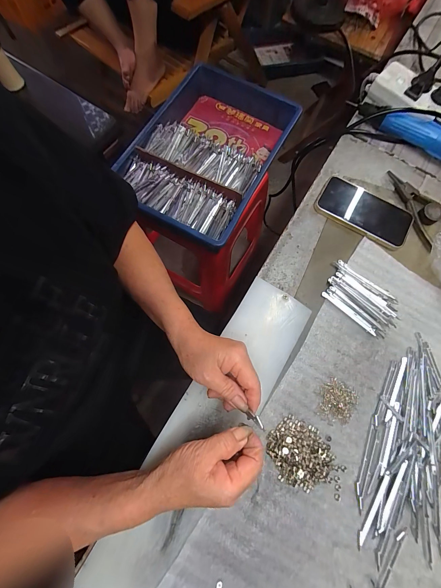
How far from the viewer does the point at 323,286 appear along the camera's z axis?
1.213 ft

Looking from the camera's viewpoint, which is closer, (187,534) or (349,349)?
(187,534)

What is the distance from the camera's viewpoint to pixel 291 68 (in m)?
1.204

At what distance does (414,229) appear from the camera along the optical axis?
0.396 metres

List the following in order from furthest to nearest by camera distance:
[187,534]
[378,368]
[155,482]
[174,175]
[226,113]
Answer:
[226,113]
[174,175]
[378,368]
[187,534]
[155,482]

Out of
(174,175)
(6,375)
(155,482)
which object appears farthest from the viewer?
(174,175)

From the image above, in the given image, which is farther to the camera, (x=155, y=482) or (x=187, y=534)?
(x=187, y=534)

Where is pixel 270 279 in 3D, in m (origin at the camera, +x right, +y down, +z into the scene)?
(0.073, -0.022, 0.370)

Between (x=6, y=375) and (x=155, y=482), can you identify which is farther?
(x=155, y=482)

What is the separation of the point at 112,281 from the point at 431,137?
533mm

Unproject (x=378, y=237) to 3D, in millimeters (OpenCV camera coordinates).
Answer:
(242, -86, 386)

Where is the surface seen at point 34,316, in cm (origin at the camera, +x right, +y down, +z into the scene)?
(-15.6, 1.9, 21.1)

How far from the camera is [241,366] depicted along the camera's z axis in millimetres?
261

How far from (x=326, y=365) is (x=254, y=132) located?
0.597m

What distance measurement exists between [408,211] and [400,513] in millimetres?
410

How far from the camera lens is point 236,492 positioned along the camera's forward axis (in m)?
0.220

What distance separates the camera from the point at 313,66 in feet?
3.874

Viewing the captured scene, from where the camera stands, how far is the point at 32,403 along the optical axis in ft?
0.741

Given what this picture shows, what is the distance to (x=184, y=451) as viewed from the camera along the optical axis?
23.8cm

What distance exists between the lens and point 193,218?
51.6 centimetres

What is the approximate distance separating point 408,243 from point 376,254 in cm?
6.3

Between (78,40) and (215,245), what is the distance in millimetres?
910

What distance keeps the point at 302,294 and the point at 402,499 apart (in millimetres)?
270
